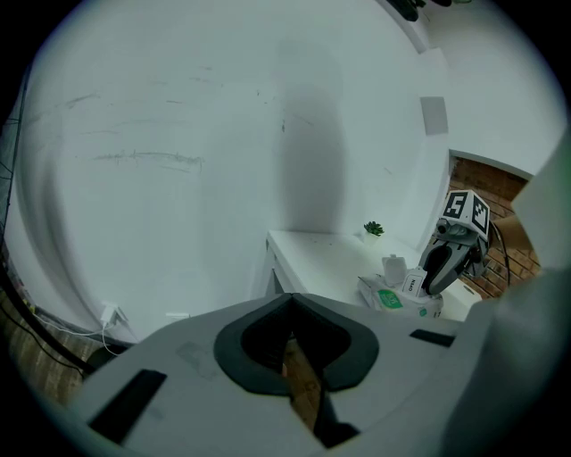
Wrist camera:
### Distance from the point at (314,287) to the point at (297,249)? Answer in m.
0.11

### Depth to the point at (196,127), please. Answer in m.
0.19

### Determine whether the point at (297,249) or the point at (392,195) is closer to the camera.
point at (297,249)

### Could you estimate how far the point at (314,287) is from the camera? Answer in m.
0.19

